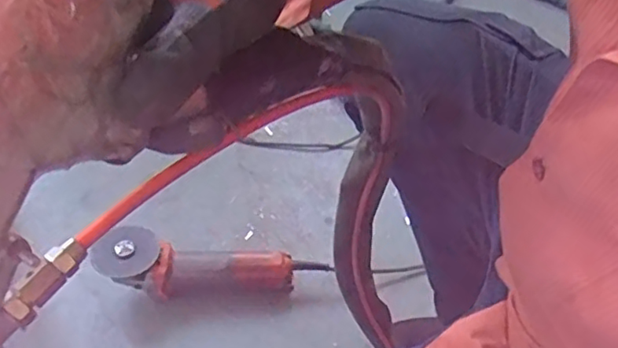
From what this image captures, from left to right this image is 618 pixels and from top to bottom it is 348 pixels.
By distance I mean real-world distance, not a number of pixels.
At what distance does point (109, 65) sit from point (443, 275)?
0.636 metres

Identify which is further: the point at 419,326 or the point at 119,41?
the point at 419,326

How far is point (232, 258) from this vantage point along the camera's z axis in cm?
91.3

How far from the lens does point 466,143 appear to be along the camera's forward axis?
55.8 centimetres

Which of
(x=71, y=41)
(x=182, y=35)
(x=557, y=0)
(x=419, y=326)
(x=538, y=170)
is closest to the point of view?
(x=71, y=41)

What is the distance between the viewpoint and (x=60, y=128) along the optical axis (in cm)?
22.7

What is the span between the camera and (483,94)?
21.89 inches

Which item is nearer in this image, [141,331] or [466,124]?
[466,124]

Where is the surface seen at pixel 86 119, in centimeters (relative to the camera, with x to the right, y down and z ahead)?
(-8.7, -2.1, 23.5)

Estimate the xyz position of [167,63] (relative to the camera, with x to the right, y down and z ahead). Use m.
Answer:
(-0.057, -0.045, 0.243)

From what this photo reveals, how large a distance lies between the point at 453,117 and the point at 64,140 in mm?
407

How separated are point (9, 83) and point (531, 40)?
50.2 cm

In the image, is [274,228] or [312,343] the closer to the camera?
[312,343]

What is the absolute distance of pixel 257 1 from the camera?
27.3cm

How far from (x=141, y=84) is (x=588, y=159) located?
0.634 ft

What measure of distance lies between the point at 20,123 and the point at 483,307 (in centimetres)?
34.6

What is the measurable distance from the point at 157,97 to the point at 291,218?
832 millimetres

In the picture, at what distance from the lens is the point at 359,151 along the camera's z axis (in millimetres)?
612

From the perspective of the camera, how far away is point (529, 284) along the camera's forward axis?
310 millimetres

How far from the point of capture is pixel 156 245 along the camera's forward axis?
92.3 cm

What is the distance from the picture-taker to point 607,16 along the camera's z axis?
25.6 cm

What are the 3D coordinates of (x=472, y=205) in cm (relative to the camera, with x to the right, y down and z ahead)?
(15.4, 2.9, 56.6)

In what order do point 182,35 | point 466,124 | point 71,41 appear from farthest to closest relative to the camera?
1. point 466,124
2. point 182,35
3. point 71,41
